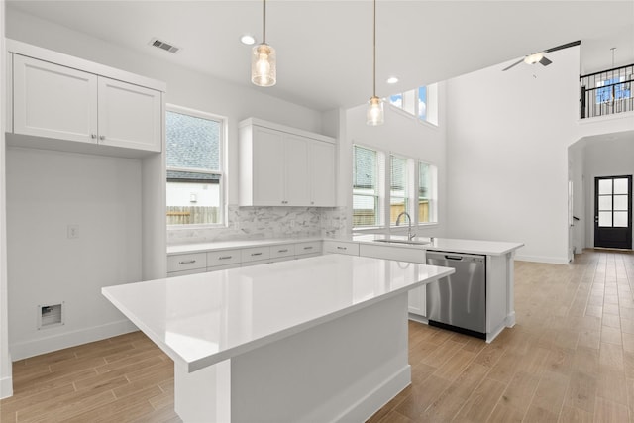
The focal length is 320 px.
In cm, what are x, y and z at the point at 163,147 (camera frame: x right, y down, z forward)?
(-148, -62, 312)

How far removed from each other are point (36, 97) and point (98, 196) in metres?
1.02

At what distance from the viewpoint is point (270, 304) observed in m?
1.34

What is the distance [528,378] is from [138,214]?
3818 mm

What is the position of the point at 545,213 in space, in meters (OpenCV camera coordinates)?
(5.22, 0.05, 7.34)

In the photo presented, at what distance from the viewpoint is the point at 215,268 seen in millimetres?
3434

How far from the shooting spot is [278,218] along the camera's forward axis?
4812mm

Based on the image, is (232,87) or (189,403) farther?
(232,87)

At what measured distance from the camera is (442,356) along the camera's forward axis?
2.71 metres

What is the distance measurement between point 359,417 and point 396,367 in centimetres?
45

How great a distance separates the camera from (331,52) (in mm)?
3422

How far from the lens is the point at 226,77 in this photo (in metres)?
3.99

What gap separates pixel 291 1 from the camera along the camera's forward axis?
101 inches

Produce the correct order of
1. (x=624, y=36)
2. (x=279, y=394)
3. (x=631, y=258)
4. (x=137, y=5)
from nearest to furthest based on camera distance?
(x=279, y=394), (x=137, y=5), (x=624, y=36), (x=631, y=258)

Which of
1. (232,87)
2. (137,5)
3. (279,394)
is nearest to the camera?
(279,394)

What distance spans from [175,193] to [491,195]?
755 cm

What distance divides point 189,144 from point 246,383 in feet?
10.7

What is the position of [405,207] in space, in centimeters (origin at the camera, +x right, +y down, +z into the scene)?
(204, -9, 738)

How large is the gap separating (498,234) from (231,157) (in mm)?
6985

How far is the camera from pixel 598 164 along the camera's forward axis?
9.72 metres

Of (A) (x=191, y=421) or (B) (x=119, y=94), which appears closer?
(A) (x=191, y=421)

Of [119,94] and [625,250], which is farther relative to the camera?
[625,250]

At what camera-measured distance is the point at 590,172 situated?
9883 mm
